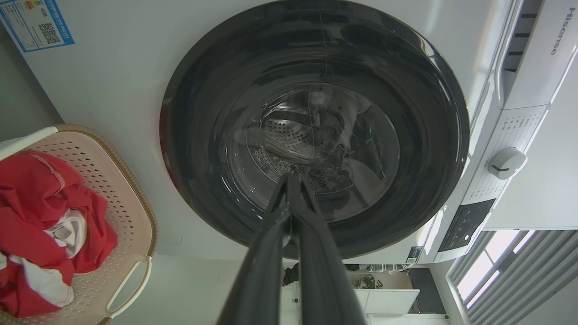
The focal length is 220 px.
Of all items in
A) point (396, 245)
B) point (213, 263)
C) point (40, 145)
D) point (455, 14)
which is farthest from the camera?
point (213, 263)

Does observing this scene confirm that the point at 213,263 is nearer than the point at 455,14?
No

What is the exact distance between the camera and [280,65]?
29.1cm

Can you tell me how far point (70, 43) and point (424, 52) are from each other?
0.479 meters

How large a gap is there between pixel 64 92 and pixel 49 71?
0.036 meters

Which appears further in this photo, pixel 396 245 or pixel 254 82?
pixel 396 245

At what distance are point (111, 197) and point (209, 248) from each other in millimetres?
242

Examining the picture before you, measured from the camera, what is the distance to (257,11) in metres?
0.245

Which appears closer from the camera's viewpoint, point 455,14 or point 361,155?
point 455,14

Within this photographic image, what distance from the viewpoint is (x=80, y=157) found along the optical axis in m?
0.349

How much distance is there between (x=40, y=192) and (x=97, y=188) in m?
0.093

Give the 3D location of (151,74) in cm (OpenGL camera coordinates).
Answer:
(-19.8, 14.2, -31.5)

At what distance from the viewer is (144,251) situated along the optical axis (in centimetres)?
43.9

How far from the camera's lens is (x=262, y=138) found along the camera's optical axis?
39.3 cm

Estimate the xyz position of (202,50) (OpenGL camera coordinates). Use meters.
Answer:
(-0.108, 0.154, -0.274)

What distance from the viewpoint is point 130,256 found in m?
0.430

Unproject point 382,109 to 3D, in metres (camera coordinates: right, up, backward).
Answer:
(0.131, 0.089, -0.310)

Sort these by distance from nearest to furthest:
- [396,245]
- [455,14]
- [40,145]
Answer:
[455,14] < [40,145] < [396,245]

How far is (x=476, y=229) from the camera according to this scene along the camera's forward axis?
0.461 meters

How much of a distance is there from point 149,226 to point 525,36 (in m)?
0.659

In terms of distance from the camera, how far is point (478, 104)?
11.70 inches

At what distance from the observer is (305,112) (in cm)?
35.5

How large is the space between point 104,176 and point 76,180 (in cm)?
4.0
